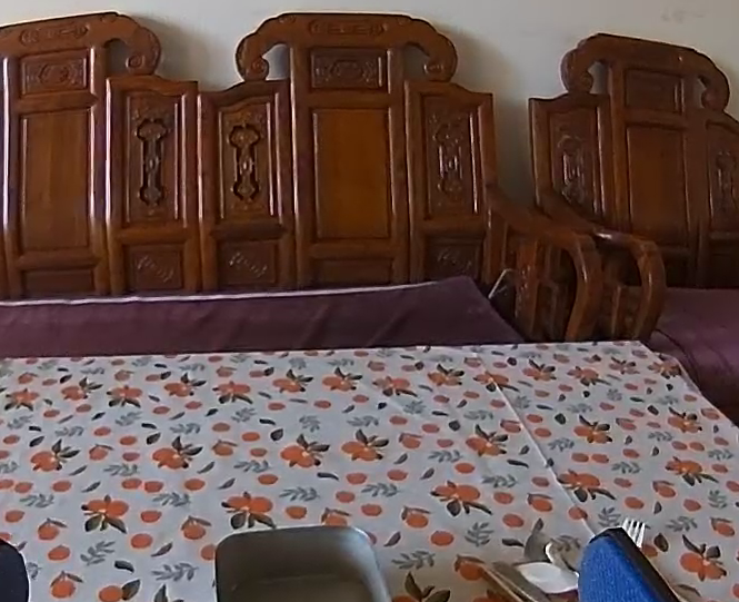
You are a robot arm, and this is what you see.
Give the depth of point (x=347, y=462) relative to the camera. No need to be exact.
0.7 m
Which one's further back, point (x=543, y=277) or the carved wooden sofa at (x=192, y=214)?
the carved wooden sofa at (x=192, y=214)
What's the 3D distance the carved wooden sofa at (x=192, y=214) to point (x=555, y=305)? No need to be exact.
0.8 m
Distance of point (x=456, y=254) from the lens? No need to be exact.
1.6 m
Which is at a greater distance from the camera, point (x=555, y=305) or point (x=671, y=179)?
point (x=671, y=179)
